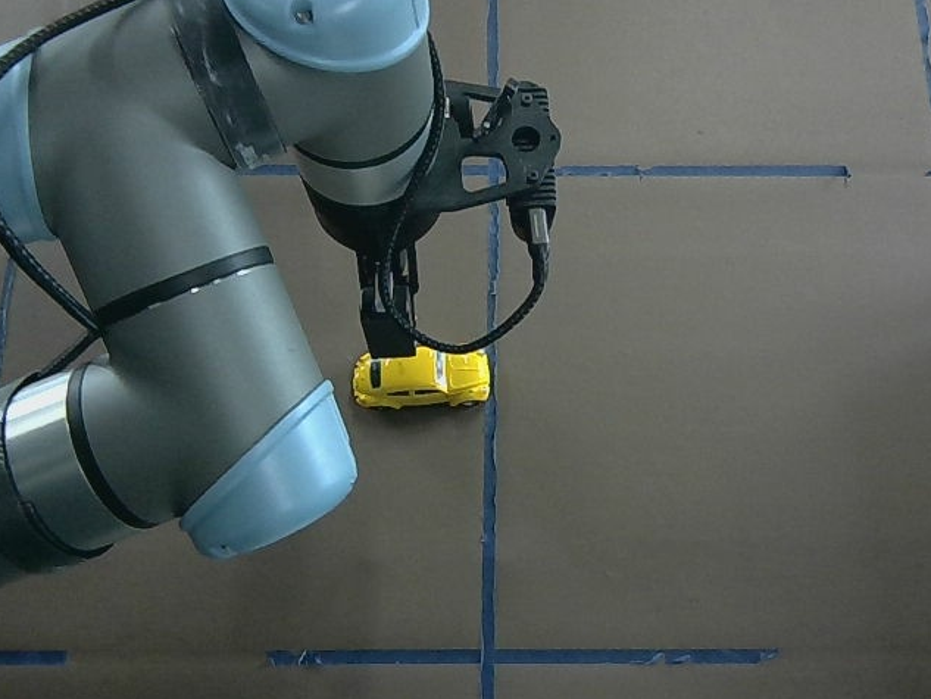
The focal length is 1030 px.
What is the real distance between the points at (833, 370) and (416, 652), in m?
0.396
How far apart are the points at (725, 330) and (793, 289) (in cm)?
6.9
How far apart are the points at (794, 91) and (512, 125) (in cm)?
47.6
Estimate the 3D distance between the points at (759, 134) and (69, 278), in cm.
60.4
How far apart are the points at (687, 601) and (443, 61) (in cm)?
51.0
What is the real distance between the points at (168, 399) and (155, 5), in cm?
15.4
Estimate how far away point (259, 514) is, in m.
0.401
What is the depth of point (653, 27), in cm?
95.0
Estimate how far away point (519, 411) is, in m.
0.822
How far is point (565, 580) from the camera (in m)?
0.780
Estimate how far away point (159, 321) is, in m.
0.395
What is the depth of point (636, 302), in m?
0.855
